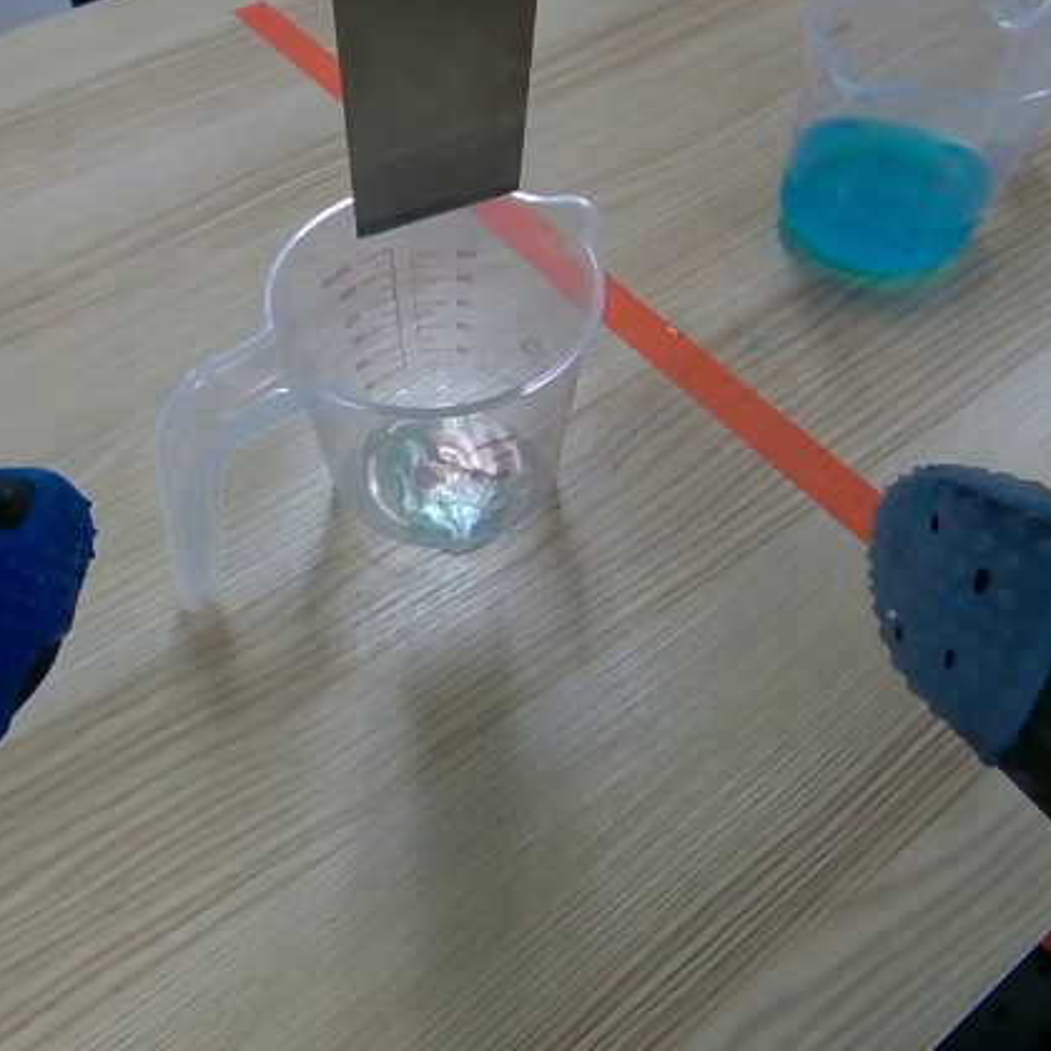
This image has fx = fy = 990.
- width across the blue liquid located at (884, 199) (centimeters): 7.4
